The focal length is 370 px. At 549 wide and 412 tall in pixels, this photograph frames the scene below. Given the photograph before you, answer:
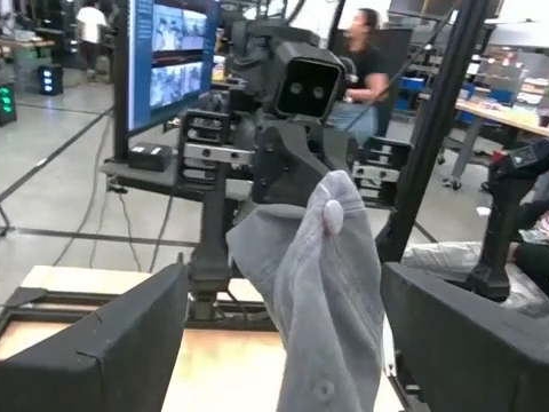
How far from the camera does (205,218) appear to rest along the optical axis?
0.696m

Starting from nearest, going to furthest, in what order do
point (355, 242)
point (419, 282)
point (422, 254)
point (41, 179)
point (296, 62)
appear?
point (419, 282) < point (355, 242) < point (296, 62) < point (422, 254) < point (41, 179)

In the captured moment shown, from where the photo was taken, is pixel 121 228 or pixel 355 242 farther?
pixel 121 228

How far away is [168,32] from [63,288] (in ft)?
2.591

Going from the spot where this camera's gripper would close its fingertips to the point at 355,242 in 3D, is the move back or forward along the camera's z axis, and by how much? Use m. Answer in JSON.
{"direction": "forward", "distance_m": 0.081}

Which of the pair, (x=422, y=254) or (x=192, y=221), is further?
(x=192, y=221)

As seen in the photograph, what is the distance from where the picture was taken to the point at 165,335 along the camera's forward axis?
0.085 metres

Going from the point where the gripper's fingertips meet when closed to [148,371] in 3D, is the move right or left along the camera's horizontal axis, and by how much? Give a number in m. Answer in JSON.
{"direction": "left", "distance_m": 0.028}

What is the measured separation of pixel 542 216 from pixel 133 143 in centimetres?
162.7

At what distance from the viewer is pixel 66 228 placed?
256.0cm

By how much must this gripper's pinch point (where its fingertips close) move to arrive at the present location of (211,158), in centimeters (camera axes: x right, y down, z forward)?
(-4.8, -5.5, 15.9)

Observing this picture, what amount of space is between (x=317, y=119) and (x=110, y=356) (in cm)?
26.4

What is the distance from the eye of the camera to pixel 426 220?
3.588 m

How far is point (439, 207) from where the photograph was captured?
392.9 cm

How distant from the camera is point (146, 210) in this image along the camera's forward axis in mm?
3041

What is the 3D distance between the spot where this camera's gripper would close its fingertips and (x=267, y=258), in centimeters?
12.5

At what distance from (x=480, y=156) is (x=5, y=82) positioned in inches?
239.84

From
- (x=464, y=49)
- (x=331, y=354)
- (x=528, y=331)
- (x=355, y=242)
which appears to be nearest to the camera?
(x=528, y=331)

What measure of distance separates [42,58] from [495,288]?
651.5 cm

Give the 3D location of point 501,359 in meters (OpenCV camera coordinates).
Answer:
(0.038, 0.026, 0.065)

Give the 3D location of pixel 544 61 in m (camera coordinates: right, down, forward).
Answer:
(3.179, -1.708, 4.617)

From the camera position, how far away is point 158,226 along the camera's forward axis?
2.821 metres

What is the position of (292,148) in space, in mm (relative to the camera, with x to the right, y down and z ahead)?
(11, -39, 252)

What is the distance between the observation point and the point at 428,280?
0.091m

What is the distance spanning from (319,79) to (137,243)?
8.239 feet

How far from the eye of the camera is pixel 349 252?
0.189m

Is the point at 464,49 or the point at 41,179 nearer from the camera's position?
the point at 464,49
